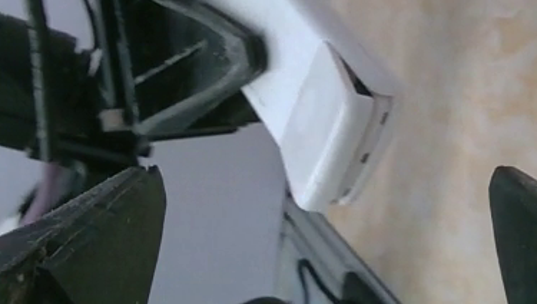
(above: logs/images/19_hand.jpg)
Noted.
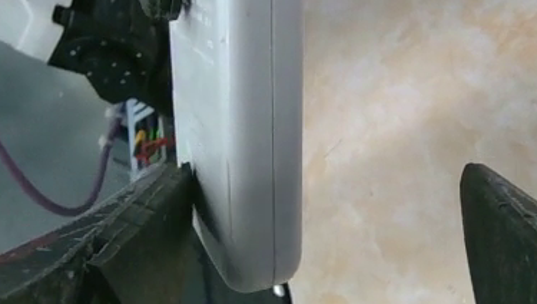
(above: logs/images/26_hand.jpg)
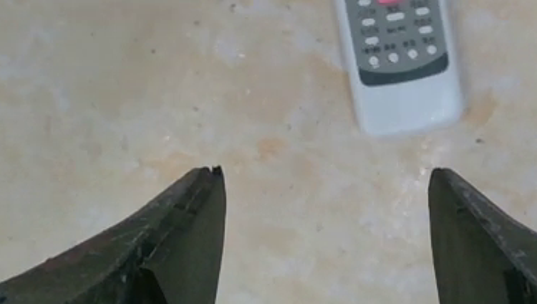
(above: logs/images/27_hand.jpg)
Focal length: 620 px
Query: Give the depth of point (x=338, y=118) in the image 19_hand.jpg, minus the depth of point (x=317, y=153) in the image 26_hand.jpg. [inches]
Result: -10.4 inches
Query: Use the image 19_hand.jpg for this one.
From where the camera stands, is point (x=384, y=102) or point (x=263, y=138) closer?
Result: Point (x=384, y=102)
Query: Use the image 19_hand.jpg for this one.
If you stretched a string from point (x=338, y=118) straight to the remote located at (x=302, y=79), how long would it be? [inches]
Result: 1.1 inches
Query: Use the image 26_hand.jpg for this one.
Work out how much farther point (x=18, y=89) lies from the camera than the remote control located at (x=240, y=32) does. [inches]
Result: 24.7 inches
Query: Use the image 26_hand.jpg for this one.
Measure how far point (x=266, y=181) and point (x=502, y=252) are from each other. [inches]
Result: 1.8 inches
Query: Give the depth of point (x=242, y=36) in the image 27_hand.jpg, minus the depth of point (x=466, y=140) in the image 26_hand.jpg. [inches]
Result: -2.9 inches
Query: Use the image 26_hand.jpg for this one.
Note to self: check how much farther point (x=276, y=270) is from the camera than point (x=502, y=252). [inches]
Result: 0.9 inches
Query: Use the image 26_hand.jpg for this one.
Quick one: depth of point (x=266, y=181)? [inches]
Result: 4.8 inches
